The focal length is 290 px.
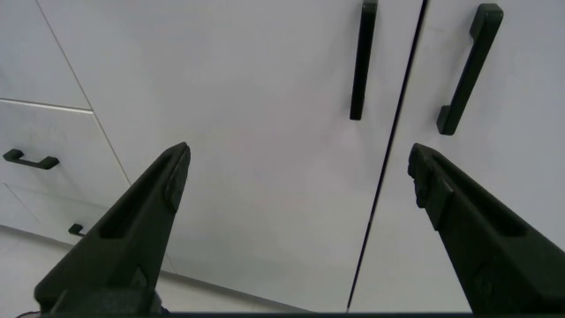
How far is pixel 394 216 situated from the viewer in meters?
0.390

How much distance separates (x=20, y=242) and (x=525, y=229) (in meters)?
1.140

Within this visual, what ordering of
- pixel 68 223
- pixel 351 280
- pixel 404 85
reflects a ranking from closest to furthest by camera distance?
pixel 404 85 → pixel 351 280 → pixel 68 223

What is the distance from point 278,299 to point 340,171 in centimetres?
39.3

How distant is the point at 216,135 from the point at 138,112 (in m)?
0.111

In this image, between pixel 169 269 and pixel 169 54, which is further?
pixel 169 269

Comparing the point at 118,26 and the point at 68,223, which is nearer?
the point at 118,26

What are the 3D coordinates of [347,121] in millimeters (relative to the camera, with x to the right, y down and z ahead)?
(73, -42, 309)

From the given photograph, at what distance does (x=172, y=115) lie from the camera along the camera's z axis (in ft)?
1.191

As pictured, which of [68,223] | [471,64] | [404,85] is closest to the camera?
[471,64]

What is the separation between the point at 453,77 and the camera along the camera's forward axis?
261 millimetres

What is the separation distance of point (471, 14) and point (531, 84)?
3.43 inches

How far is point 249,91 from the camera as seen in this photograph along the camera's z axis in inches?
12.34

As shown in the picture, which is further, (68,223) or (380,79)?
(68,223)

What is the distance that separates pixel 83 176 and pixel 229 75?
38.5cm

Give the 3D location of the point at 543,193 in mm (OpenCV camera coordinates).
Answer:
(294, 37, 314)

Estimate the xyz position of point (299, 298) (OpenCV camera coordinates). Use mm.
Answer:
(41, 286, 591)

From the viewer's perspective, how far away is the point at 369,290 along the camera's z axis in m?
0.514

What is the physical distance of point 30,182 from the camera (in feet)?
1.903

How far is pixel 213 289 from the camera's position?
0.698 m

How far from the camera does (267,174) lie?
38.8cm

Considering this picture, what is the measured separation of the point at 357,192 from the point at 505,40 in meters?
0.217

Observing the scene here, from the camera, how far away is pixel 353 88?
26.1cm
